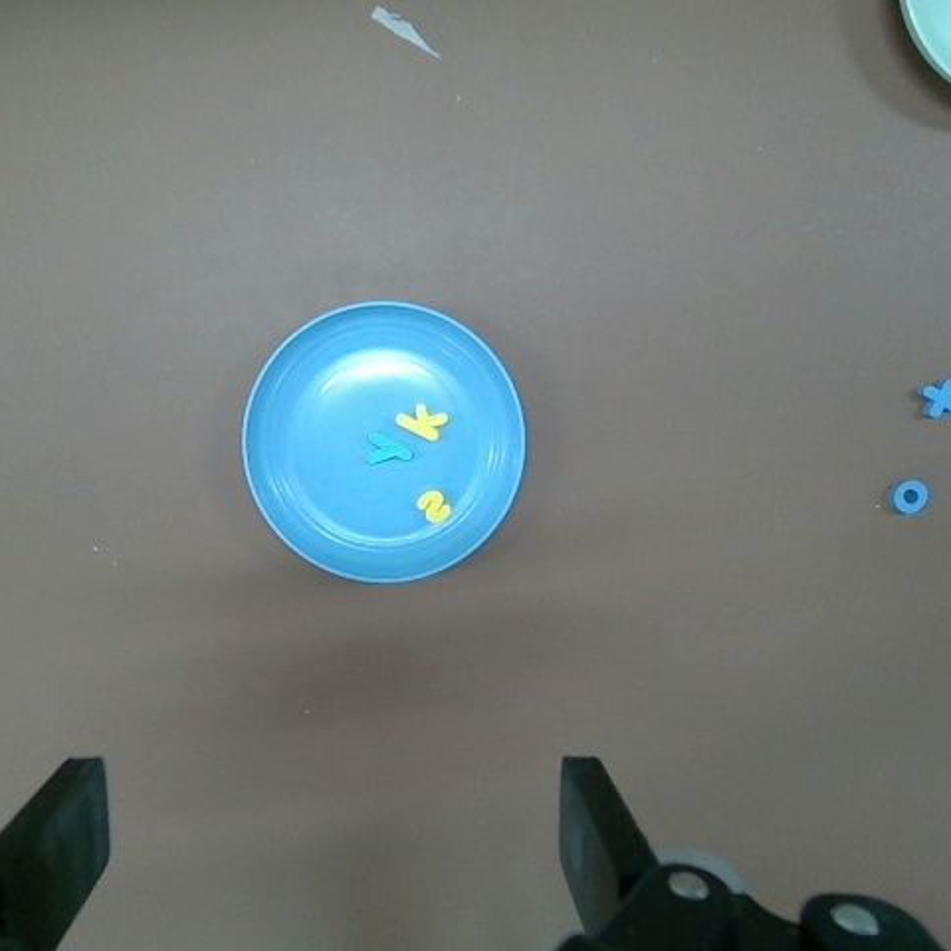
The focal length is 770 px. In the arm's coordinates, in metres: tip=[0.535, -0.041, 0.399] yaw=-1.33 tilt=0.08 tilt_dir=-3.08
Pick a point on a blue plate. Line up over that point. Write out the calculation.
Blue plate: at (385, 417)
Spot straight below the gripper: (378, 479)
Error right in the image ≈ 0.006 m
Error up in the image ≈ 0.045 m
Image right, in the arm's axes = (cos(yaw), sin(yaw)) = (cos(-1.33), sin(-1.33)) = (0.238, -0.971)
Image up, in the arm's axes = (-sin(yaw), cos(yaw)) = (0.971, 0.238)
Move = error right · image right + error up · image up = 0.006 · (0.238, -0.971) + 0.045 · (0.971, 0.238) = (0.045, 0.005) m
Goal = tip + move = (0.535, -0.041) + (0.045, 0.005) = (0.580, -0.036) m
Length of the move = √(0.045² + 0.005²) = 0.045 m
Lined up before the move (within 0.02 m)? 0.045 ≥ 0.02, so no
